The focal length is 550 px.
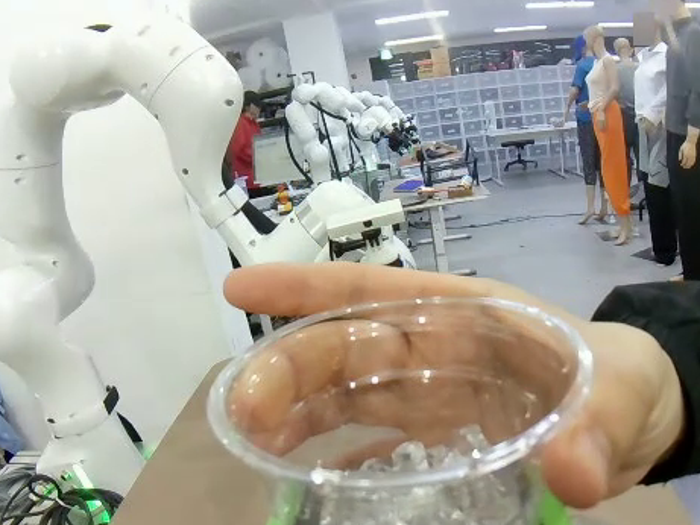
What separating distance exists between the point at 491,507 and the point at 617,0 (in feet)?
21.73

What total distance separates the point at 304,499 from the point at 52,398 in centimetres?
73.5

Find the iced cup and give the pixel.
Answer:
(406, 471)

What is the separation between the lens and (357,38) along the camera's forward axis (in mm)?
5520

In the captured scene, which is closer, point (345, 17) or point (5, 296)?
point (5, 296)

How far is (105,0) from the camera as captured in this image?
5.026 feet

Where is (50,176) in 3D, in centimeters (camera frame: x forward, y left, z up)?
(63.4, 39.0, 12.0)

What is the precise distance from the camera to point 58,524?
637mm

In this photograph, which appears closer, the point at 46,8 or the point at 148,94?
the point at 148,94

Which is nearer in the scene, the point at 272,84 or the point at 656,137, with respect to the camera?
the point at 656,137

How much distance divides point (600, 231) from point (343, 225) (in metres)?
4.04

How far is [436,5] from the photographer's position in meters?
5.37

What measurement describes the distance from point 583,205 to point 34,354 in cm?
495.5

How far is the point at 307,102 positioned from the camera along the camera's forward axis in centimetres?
273.8

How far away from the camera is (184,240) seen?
5.631 feet

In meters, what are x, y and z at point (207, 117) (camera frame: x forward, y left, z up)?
(0.585, 0.160, 0.165)

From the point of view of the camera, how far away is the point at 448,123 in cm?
568.1

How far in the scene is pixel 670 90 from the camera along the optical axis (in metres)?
2.47
